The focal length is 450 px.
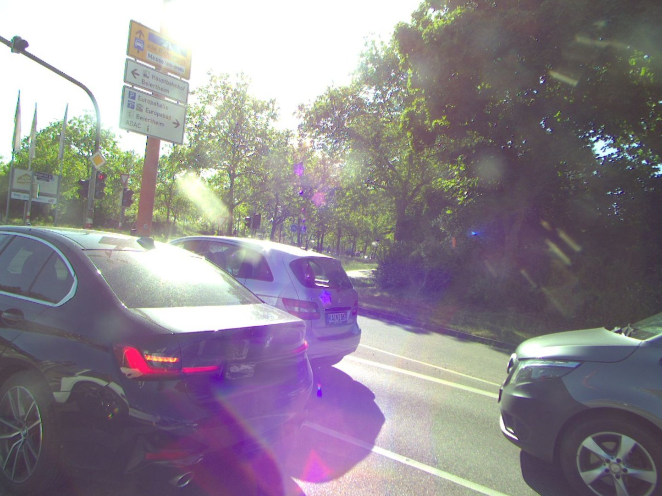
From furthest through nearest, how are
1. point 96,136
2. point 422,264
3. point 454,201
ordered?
point 96,136 > point 422,264 > point 454,201

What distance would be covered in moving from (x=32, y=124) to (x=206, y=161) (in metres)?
15.2

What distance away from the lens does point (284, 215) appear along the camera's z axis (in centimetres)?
4538

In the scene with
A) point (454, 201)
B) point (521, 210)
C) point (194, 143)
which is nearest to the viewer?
point (521, 210)

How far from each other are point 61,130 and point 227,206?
45.9 feet

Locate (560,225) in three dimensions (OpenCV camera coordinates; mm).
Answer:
(8050, -773, 16404)

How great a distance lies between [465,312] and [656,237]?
5.94 meters

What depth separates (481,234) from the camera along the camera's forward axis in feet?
58.1

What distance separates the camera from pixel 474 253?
1743 centimetres

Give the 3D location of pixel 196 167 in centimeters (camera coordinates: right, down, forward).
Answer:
(-992, -572, 3301)

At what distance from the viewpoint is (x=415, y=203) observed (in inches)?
1414

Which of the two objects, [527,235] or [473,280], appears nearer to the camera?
[473,280]

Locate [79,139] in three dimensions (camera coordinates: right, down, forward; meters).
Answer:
(-21.44, -8.90, 37.42)

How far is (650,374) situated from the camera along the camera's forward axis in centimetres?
332

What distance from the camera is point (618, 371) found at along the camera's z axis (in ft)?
11.2

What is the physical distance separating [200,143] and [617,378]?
34.0 m

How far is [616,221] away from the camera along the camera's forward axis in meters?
16.0

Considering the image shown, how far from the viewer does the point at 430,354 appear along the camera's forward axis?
8572mm

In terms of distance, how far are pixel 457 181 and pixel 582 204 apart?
14.3 feet

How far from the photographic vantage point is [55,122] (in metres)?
37.8

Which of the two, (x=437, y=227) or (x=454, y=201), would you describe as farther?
(x=437, y=227)

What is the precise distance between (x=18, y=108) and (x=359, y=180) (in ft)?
83.6

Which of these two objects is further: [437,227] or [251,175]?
[251,175]
